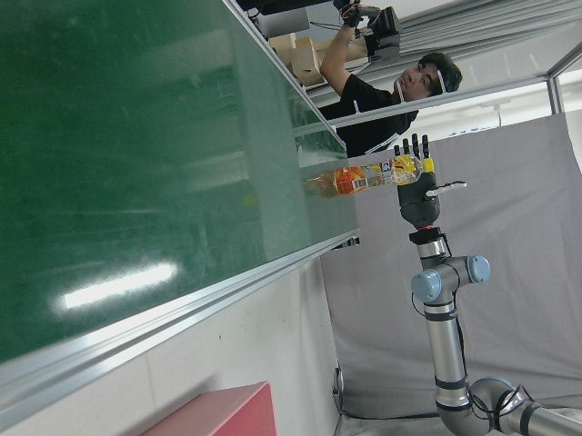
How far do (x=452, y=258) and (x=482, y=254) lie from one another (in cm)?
41.3

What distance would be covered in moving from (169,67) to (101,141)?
101mm

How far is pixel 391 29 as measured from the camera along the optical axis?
183.2cm

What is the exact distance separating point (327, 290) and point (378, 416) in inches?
19.35

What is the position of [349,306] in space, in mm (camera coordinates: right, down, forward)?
(220, 342, 1617)

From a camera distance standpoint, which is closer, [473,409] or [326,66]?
[473,409]

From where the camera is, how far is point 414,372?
1546 mm

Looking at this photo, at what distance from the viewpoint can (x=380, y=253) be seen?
1.59m

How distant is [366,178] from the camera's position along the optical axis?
106.0cm

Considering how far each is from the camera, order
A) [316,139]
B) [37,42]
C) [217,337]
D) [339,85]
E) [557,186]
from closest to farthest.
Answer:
1. [37,42]
2. [217,337]
3. [316,139]
4. [557,186]
5. [339,85]

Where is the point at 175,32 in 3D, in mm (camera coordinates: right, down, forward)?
(-81, -129, 291)

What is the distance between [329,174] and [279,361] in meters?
0.45

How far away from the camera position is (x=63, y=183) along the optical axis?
169 millimetres

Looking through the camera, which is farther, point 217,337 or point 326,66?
point 326,66

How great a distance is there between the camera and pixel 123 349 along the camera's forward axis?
19.1 cm

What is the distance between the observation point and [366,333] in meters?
1.60

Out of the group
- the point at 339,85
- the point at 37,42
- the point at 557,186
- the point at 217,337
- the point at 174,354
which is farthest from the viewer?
the point at 339,85

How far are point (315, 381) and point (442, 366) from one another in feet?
1.26

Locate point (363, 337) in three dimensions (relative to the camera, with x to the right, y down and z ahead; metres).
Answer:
(0.270, 0.457, 1.602)

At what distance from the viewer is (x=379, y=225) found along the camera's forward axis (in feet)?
5.22

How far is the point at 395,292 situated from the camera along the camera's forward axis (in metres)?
1.58

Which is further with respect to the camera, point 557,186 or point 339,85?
point 339,85

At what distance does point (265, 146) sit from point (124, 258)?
0.921 ft
